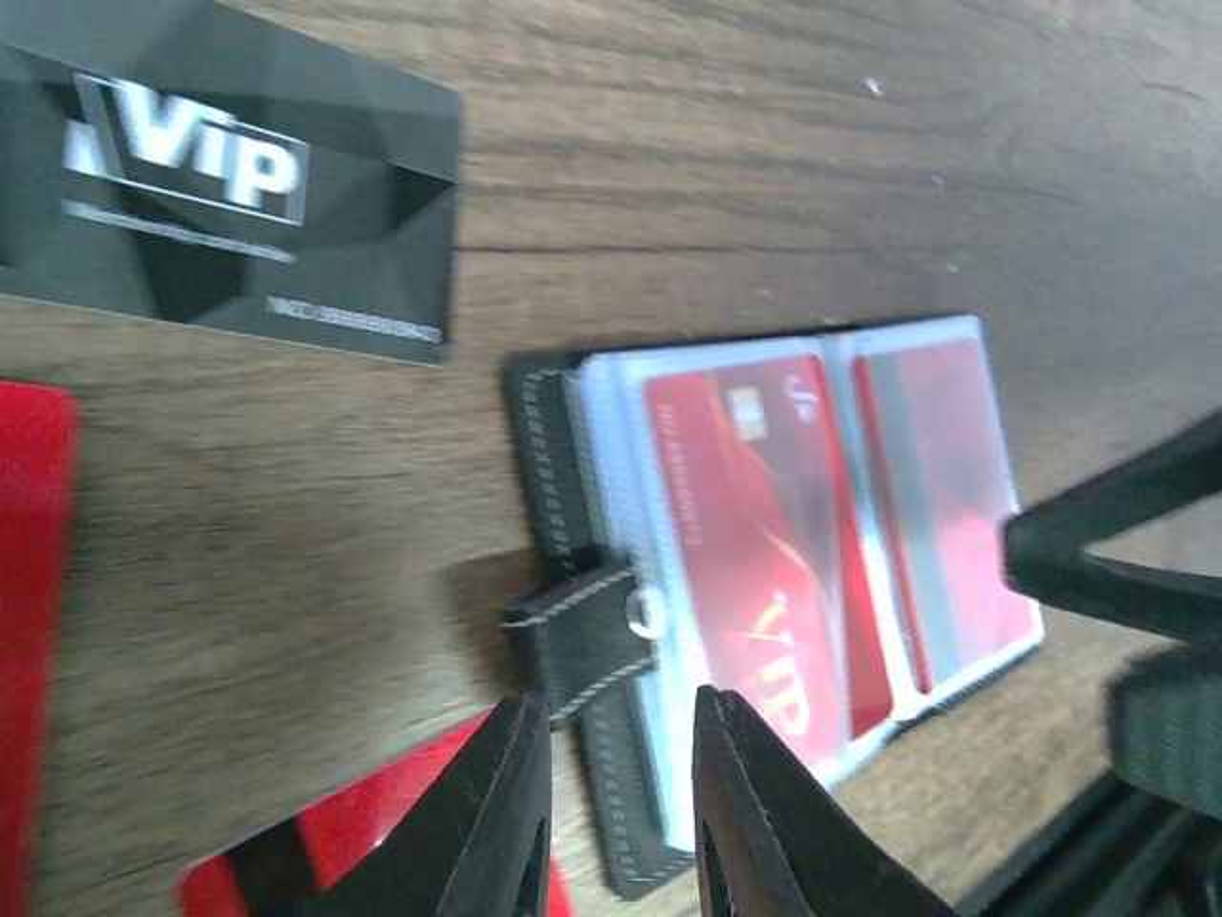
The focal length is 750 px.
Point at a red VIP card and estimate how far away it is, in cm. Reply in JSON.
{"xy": [745, 434], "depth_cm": 15.4}
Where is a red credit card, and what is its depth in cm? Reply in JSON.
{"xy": [35, 415], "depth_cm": 9.9}
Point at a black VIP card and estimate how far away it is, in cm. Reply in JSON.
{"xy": [218, 170], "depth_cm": 11.6}
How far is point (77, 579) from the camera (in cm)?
10.1
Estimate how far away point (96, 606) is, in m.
0.10
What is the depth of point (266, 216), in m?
0.12
